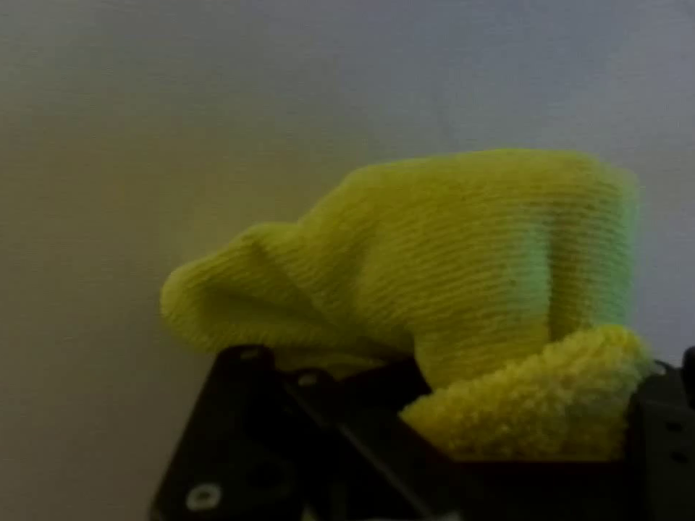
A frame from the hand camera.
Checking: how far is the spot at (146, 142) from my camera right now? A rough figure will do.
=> 0.17 m
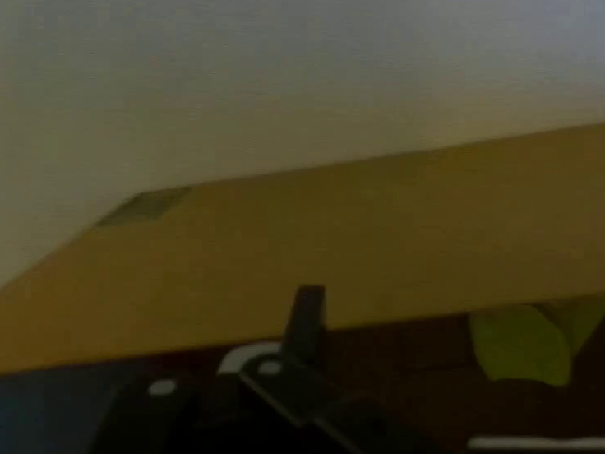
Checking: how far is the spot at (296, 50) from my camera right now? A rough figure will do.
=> 0.43 m
